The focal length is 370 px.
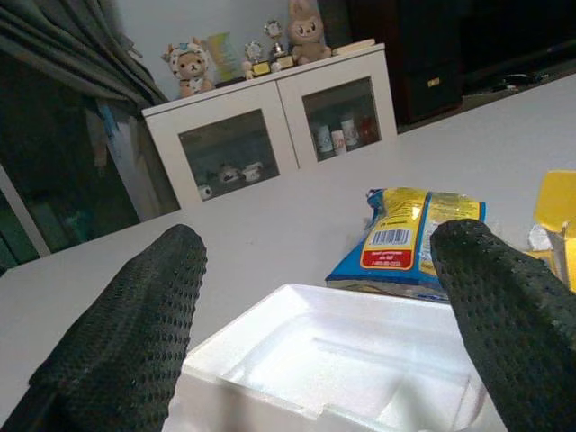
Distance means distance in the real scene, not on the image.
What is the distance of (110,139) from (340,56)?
0.784 metres

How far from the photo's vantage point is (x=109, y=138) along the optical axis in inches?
47.03

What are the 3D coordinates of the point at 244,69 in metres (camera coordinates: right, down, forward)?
(-0.151, -0.464, 1.163)

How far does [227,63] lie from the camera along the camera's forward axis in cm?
116.2

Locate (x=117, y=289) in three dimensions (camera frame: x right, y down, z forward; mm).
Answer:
(-33, 14, 69)

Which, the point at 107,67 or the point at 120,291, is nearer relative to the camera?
the point at 120,291

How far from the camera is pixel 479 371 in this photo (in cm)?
7.9

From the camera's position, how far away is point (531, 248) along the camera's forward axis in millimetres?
235

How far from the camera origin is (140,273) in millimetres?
73

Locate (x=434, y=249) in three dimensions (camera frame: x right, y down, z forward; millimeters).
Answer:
(39, 10, 99)

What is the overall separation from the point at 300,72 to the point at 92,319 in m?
1.010

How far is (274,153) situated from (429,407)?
88.4 centimetres

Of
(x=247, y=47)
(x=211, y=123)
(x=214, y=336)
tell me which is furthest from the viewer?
(x=247, y=47)

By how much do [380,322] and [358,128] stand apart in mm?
972

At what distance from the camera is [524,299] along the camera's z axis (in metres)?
0.063

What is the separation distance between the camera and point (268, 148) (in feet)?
3.326

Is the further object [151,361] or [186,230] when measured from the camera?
[186,230]

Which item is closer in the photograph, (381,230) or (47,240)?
(381,230)

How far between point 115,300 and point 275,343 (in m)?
0.178

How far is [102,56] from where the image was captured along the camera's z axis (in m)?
1.067

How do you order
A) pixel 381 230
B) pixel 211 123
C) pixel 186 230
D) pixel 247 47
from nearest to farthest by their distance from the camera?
pixel 186 230 → pixel 381 230 → pixel 211 123 → pixel 247 47

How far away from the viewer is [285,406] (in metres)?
0.141

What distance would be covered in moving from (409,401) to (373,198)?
0.189 metres
